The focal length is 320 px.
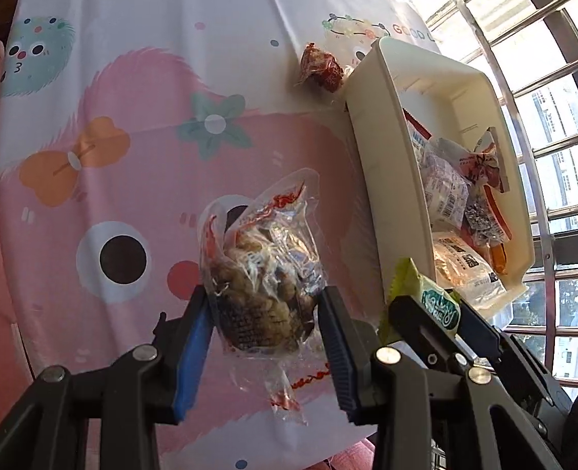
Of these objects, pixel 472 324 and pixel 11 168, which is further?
pixel 11 168

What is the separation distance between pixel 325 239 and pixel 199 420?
8.65 inches

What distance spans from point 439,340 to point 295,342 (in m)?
0.07

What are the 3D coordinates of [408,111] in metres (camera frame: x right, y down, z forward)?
(0.170, -0.168, 0.392)

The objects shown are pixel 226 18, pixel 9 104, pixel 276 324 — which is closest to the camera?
pixel 276 324

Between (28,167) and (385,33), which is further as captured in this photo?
(385,33)

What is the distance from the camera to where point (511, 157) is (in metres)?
0.37

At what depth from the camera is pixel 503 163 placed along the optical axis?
0.38 meters

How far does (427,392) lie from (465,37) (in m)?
0.73

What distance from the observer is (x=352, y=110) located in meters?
0.34

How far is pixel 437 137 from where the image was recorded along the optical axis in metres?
0.41

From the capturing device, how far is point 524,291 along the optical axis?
0.33 m

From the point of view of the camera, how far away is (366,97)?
306 mm

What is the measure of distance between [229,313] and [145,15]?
0.35 meters

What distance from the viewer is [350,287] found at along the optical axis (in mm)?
327

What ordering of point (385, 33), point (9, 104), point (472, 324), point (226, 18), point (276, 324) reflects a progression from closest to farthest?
point (276, 324) < point (472, 324) < point (9, 104) < point (226, 18) < point (385, 33)

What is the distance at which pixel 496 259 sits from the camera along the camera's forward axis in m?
0.37

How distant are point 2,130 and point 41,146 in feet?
0.18

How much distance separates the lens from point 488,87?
0.37 meters

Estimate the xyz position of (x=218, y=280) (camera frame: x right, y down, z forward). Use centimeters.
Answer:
(-2.4, 1.6, 10.6)

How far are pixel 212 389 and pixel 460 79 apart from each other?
0.51 metres

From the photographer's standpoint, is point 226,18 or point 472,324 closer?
point 472,324

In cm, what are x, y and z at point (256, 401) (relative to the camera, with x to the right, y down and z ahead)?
(-2.8, 16.2, 27.6)
